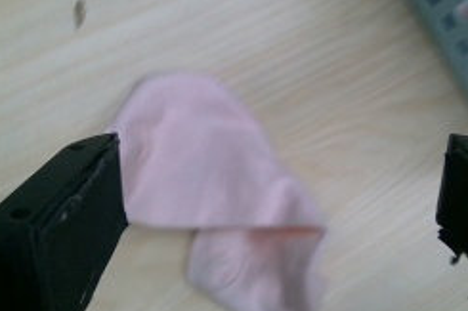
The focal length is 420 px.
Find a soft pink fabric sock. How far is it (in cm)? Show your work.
Location: (209, 184)
Edges: (127, 101), (319, 299)
Size in pixels = √((319 − 127)² + (299 − 101)²) = 276 px
Physical size ≈ 14.5 cm
Distance from the camera = focal length × physical size / size in pixels = 420 × 14.5 / 276 = 22.1 cm
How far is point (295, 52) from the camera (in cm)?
22.8
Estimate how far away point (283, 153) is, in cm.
22.3
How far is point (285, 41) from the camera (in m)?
0.229
